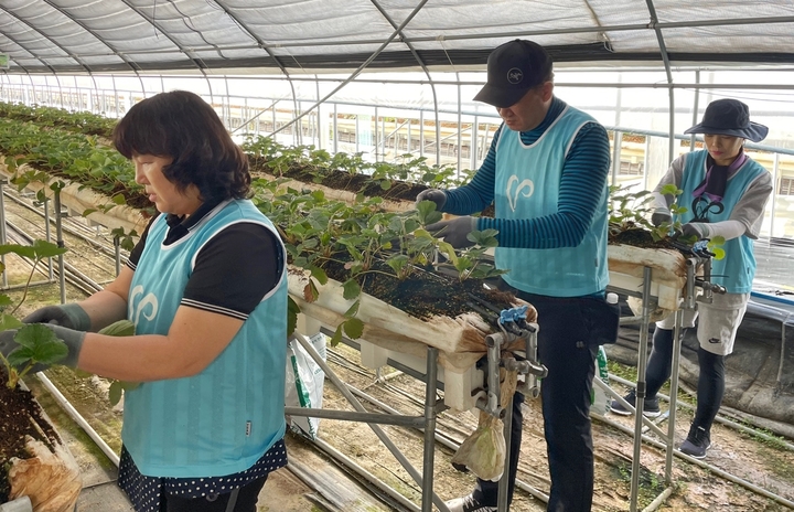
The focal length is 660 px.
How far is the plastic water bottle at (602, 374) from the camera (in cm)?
309.8
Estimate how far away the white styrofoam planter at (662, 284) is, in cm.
253.9
